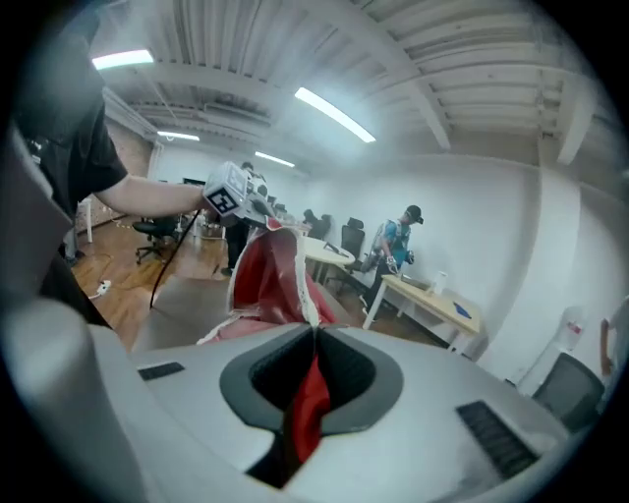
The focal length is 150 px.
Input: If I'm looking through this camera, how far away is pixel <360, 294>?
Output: 8.2 ft
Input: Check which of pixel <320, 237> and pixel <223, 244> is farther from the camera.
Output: Pixel <320, 237>
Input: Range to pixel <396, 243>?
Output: 5.6 ft
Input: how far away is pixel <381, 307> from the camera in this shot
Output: 7.3 ft
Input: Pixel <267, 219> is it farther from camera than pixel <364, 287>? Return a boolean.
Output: False
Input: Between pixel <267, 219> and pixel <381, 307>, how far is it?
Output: 8.1 ft
